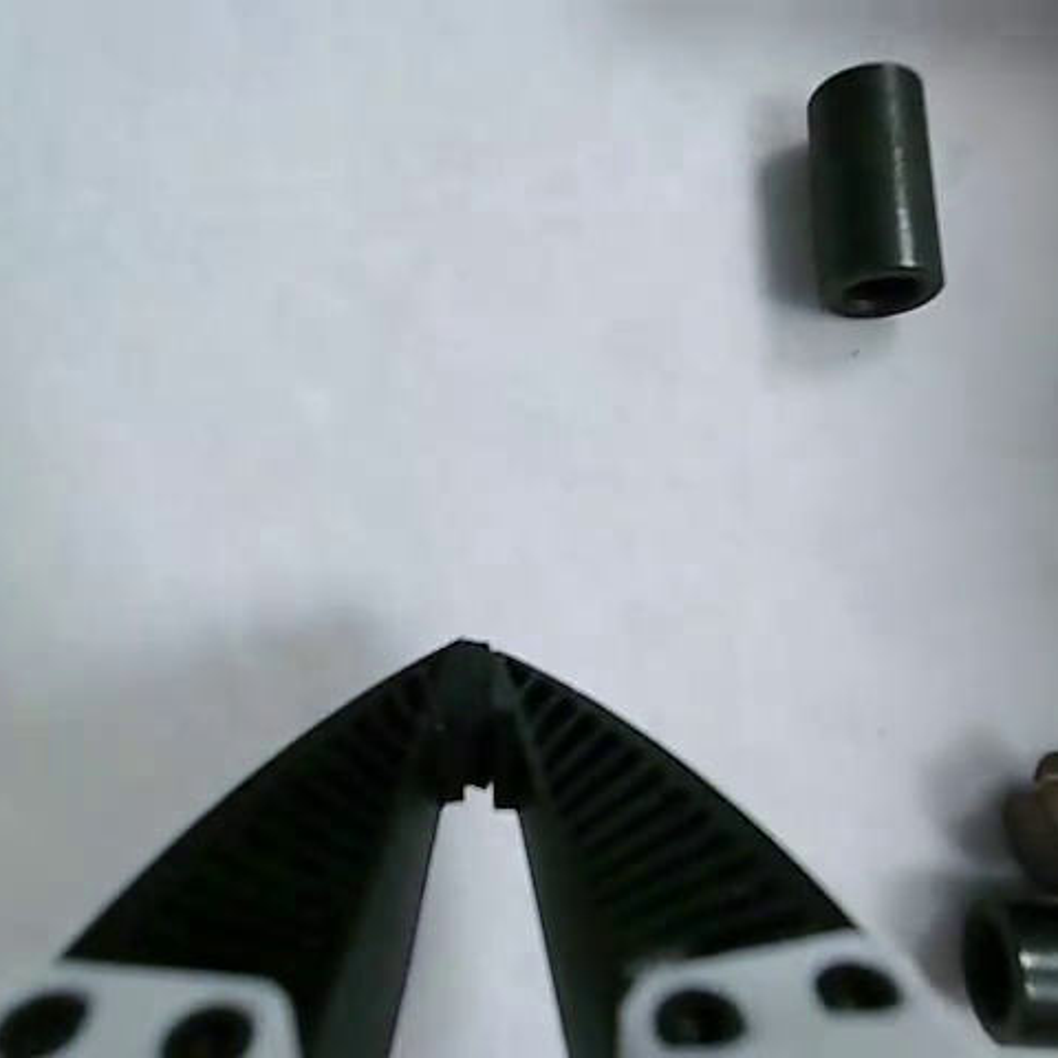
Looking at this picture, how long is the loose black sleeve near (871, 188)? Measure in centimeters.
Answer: 4
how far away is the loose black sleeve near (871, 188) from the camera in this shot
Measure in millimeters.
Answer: 153
